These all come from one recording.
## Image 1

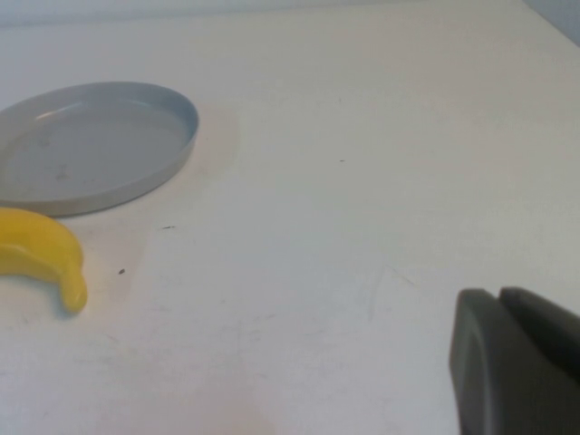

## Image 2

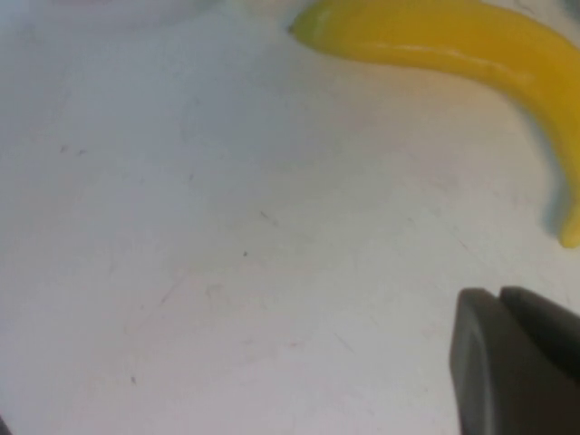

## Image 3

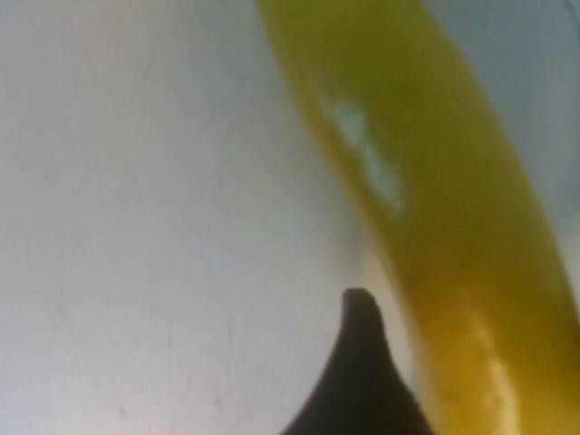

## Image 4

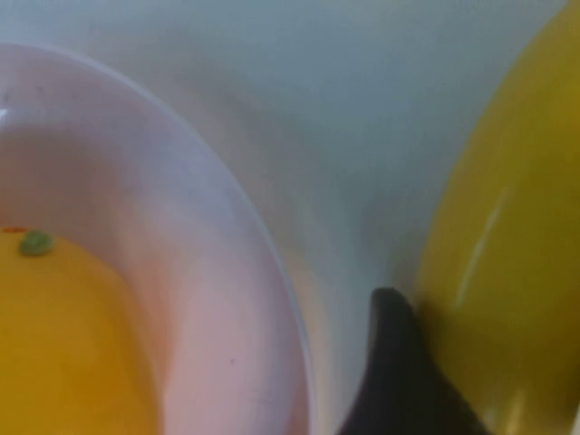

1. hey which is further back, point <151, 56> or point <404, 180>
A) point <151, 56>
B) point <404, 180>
A
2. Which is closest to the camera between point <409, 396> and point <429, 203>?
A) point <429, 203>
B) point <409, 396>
B
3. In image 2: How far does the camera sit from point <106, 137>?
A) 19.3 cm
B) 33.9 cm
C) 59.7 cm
B
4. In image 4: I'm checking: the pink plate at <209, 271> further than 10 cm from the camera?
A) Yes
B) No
A
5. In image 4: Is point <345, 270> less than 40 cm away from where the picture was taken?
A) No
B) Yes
B
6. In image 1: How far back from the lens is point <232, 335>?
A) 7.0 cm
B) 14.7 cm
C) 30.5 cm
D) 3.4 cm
C
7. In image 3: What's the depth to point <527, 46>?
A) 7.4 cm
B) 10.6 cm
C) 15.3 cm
C
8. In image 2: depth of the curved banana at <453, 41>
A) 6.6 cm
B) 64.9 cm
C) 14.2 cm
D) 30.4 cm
D
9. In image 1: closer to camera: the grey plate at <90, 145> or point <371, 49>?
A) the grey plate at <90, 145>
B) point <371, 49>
A
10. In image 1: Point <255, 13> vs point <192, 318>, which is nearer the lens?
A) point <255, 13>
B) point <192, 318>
B
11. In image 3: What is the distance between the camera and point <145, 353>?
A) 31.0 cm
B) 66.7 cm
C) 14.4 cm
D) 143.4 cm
C
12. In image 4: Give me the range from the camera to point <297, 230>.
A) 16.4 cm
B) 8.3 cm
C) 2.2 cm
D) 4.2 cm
A
